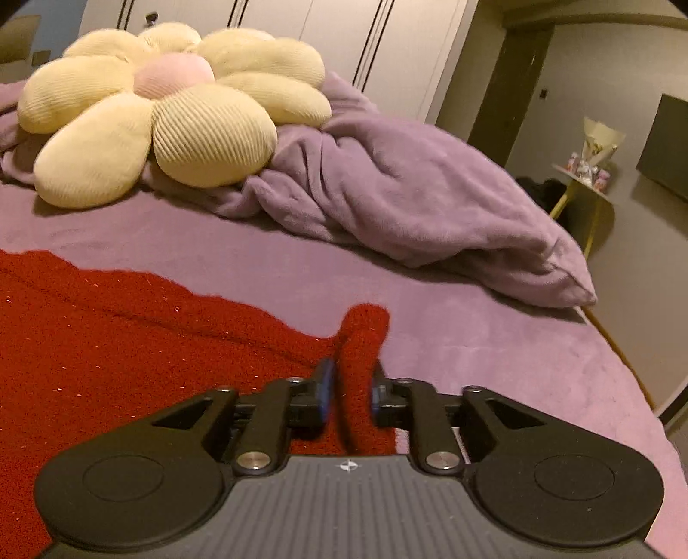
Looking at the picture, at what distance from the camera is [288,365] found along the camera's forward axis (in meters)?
0.161

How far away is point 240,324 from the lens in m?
0.169

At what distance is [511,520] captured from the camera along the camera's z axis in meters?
0.037

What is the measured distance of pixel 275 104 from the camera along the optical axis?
14.88 inches

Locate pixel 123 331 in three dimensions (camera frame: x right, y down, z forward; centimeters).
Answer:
(-13.2, 2.4, 15.3)

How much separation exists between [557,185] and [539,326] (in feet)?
5.989

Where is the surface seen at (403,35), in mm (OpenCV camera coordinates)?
(297, -1415, 1354)

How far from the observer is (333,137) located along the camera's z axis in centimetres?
40.7

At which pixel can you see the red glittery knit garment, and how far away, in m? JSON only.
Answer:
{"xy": [129, 344], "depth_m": 0.139}

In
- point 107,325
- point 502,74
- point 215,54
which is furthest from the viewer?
point 502,74

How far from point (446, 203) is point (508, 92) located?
302.9cm

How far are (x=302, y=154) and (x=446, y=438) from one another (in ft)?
1.158

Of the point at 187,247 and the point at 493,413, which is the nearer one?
the point at 493,413

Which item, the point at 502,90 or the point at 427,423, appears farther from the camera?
the point at 502,90

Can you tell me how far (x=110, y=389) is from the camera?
113mm

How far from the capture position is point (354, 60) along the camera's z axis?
1.444m

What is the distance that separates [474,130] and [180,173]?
328.2 centimetres

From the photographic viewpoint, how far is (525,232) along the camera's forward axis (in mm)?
289
